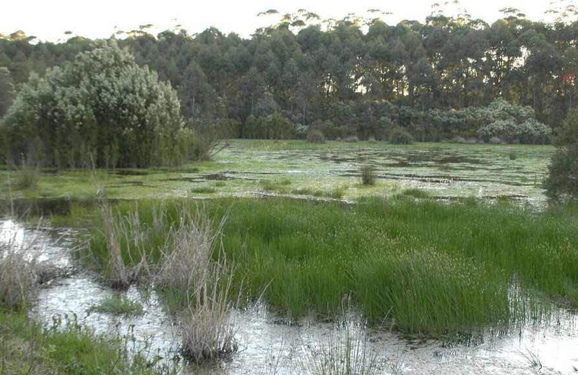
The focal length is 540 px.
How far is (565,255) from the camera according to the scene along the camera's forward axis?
5.87m

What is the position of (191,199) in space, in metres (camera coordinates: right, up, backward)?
(-1.58, -0.19, -8.86)

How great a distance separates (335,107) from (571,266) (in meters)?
46.4

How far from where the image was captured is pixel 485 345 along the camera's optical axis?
4.25 metres

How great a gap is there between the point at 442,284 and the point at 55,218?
605 centimetres

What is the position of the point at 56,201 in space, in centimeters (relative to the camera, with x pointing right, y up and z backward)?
(-443, -27, -1029)

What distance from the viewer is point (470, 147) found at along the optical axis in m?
33.7

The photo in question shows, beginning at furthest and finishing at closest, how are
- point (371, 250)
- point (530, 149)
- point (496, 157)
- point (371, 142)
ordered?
1. point (371, 142)
2. point (530, 149)
3. point (496, 157)
4. point (371, 250)

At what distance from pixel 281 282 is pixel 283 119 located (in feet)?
138

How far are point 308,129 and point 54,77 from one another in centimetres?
2814

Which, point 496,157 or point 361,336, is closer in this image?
point 361,336

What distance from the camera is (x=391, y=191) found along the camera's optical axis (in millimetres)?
11111

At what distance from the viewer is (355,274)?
17.3 ft

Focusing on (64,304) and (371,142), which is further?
(371,142)

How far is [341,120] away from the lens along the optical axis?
161 ft

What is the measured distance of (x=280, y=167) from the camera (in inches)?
672

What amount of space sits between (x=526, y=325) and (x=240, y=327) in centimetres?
242

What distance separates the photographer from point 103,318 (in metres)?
4.61

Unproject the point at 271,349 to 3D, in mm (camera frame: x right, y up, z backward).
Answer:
(-135, -1238, -4162)

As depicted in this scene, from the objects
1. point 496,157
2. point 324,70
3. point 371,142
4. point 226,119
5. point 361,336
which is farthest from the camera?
point 324,70

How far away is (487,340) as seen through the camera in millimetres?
4356

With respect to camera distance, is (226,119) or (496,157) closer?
(496,157)

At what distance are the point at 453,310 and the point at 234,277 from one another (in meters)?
2.10
